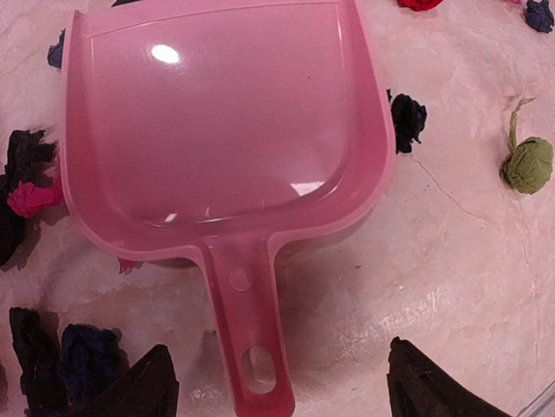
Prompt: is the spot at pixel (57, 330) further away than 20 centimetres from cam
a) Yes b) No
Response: b)

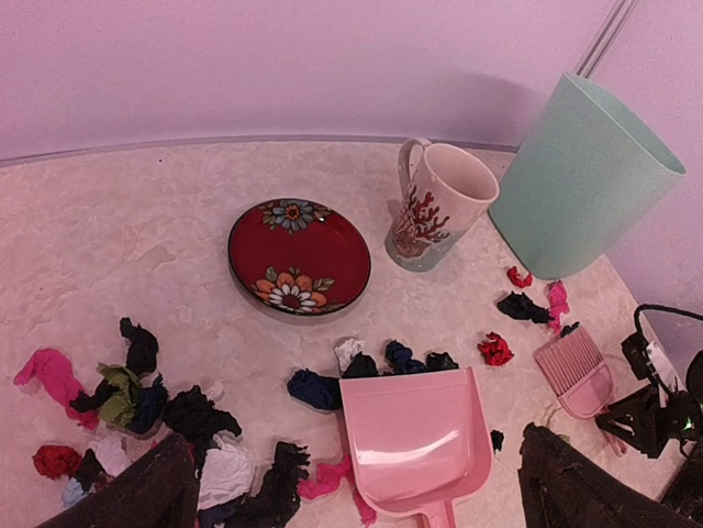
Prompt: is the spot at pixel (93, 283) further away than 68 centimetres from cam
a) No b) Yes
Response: a)

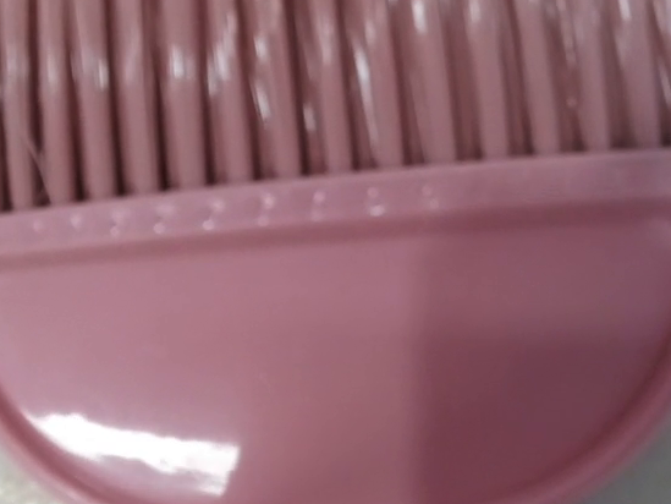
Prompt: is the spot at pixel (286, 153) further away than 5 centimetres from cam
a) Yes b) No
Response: a)

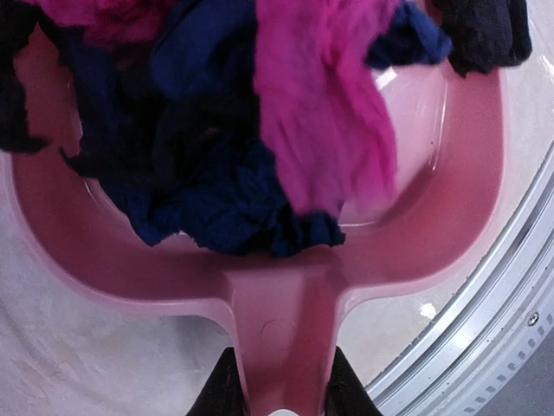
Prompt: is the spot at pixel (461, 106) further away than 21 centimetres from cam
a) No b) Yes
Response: a)

